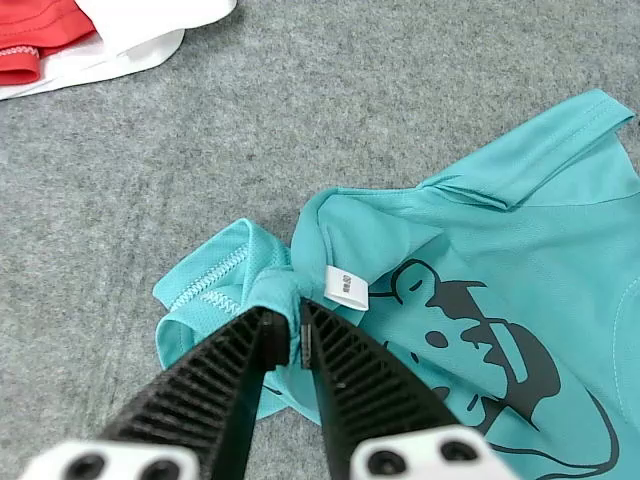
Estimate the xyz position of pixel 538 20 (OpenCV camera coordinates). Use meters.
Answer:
(0.138, -0.128, 0.273)

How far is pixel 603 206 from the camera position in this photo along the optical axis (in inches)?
9.49

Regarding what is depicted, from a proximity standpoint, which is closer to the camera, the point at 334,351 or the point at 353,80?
the point at 334,351

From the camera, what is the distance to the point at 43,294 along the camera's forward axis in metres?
0.234

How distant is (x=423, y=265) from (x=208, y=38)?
0.177 m

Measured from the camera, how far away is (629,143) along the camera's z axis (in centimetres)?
25.5

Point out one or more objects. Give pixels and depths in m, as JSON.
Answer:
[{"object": "teal shirt", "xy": [500, 260], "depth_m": 0.233}]

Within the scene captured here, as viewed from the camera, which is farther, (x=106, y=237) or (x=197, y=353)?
(x=106, y=237)

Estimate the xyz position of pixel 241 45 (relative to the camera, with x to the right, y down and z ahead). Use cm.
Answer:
(-3.9, -11.0, 26.4)

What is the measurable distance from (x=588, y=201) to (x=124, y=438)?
9.73 inches

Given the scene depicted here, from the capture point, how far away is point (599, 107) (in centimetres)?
23.6

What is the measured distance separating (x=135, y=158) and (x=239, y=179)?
0.058 meters

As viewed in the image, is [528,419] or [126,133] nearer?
[528,419]

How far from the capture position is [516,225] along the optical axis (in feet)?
0.772

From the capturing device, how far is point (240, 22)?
268 mm

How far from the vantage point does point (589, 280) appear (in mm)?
234

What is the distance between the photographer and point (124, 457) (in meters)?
0.072
